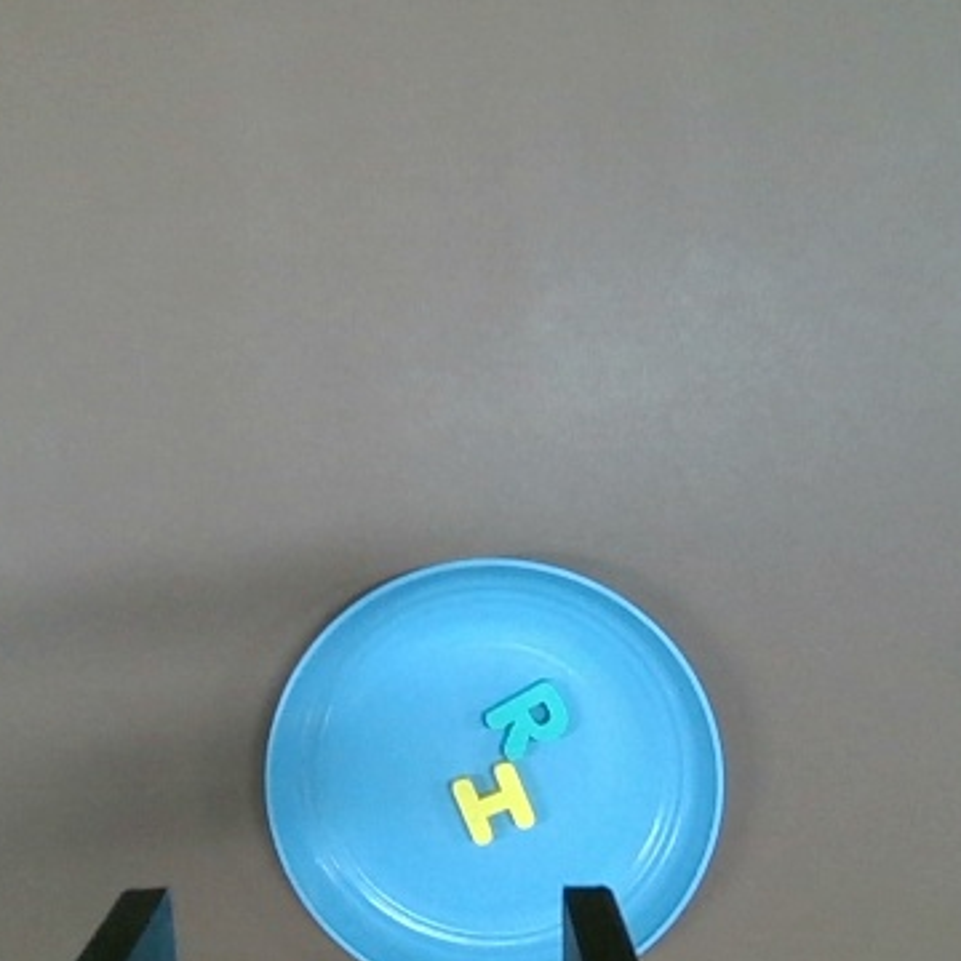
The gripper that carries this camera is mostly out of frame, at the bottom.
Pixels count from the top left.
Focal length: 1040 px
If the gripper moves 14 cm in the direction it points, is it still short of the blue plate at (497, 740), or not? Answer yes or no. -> Yes
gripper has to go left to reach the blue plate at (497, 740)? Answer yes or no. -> No
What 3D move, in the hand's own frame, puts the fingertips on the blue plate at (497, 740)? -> Right 4.1 cm, then down 5.9 cm, then forward 29.3 cm
